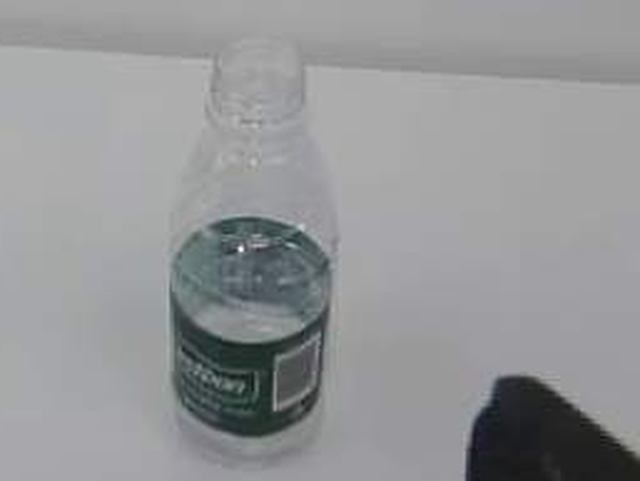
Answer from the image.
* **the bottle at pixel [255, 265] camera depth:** 40.0cm
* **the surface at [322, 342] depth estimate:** 44.1cm
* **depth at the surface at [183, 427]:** 47.2cm
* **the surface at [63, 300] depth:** 52.8cm
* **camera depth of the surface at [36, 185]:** 58.0cm
